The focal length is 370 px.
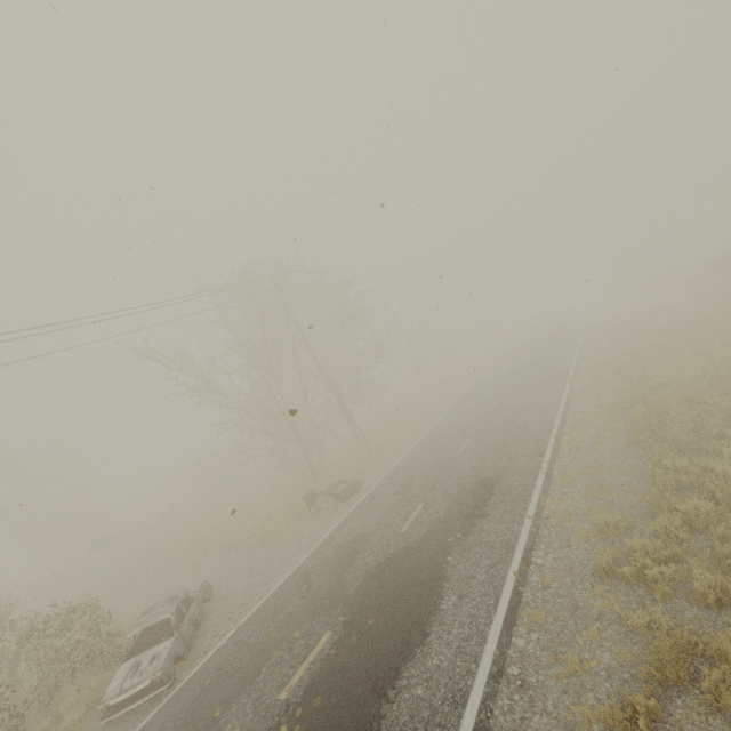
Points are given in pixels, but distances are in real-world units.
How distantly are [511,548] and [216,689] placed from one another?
7.21 meters

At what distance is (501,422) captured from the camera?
16453mm

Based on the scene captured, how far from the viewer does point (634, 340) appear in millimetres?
20828

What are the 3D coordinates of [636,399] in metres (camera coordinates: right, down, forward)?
(9.98, 1.24, 13.45)

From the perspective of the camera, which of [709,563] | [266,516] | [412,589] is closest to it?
[709,563]

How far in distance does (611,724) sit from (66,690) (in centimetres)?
1335

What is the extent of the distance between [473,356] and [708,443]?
3186 cm

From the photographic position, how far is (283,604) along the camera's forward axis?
396 inches

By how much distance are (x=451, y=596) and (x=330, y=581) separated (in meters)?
3.82

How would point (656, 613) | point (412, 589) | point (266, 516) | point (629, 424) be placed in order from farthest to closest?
point (266, 516)
point (629, 424)
point (412, 589)
point (656, 613)

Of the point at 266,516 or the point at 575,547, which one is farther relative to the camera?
the point at 266,516

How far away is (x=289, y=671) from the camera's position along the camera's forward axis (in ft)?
24.7

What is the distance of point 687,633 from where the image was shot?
5.06m

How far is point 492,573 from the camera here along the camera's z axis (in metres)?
7.84

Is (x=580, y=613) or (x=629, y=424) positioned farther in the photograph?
(x=629, y=424)

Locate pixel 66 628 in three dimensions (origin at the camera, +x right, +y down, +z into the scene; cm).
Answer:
(-903, 796, 1105)

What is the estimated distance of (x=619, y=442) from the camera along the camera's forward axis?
1108 centimetres

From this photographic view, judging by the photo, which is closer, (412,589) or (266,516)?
(412,589)

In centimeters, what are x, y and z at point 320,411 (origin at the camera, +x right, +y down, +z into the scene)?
(-276, 283, 2236)

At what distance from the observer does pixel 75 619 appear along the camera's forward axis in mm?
11031

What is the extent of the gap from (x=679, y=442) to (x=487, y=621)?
694cm

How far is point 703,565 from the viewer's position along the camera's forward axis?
20.4 feet
